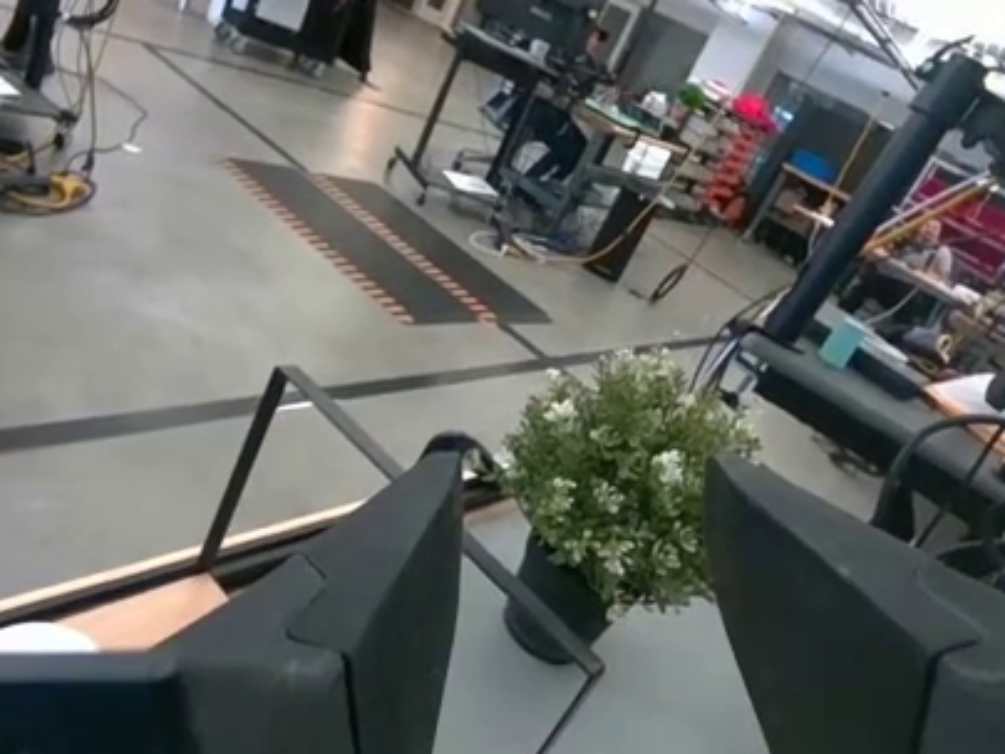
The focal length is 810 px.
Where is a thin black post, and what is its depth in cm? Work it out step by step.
Pixel: (939, 107)
Opposite edges: (782, 344), (972, 59)
Span in pixels = sqrt((972 - 782)**2 + (344 - 59)**2) = 343 px
Real span ~ 37.8 cm
Distance from the camera = focal length * real span / span in pixels = 810 * 37.8 / 343 = 89.3 cm
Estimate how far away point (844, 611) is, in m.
0.069
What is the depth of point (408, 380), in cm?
254.8
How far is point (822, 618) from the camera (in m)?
0.073
